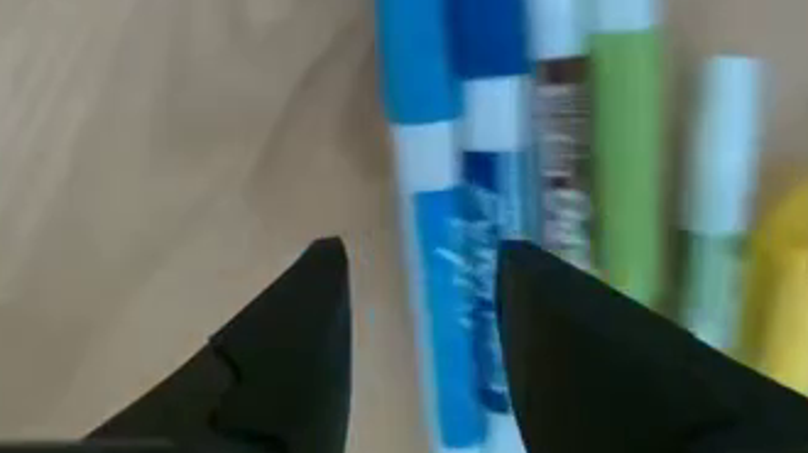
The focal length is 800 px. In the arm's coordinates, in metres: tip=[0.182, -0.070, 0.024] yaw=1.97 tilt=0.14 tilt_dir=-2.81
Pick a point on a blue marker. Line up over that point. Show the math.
Blue marker: at (407, 148)
Spot straight below the gripper: (395, 189)
Gap right in the picture: about 0.002 m
Gap up in the picture: about 0.008 m
Picture right, in the arm's axes = (cos(yaw), sin(yaw)) = (cos(1.97), sin(1.97)) = (-0.389, 0.921)
Picture up, in the arm's axes = (-sin(yaw), cos(yaw)) = (-0.921, -0.389)
Move = gap right * picture right + gap up * picture up = 0.002 * (-0.389, 0.921) + 0.008 * (-0.921, -0.389) = (-0.008, -0.001) m
Target = tip + move = (0.182, -0.070) + (-0.008, -0.001) = (0.174, -0.071) m
Length of the move = sqrt((-0.008)^2 + (-0.001)^2) = 0.008 m
Lined up before moving (within 0.02 m)? 0.008 < 0.02, so yes
